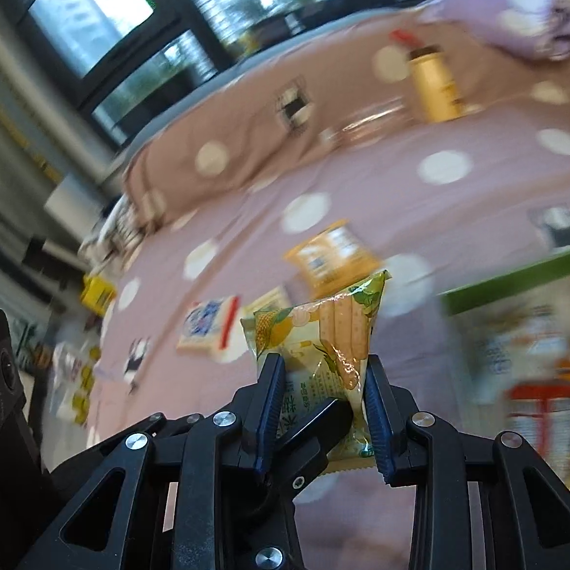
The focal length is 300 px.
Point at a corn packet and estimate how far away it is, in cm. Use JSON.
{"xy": [332, 259], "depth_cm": 31.3}
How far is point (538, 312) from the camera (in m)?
0.201
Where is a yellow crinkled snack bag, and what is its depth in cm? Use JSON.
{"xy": [322, 338], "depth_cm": 11.8}
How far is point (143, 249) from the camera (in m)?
0.607
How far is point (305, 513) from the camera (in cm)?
20.4
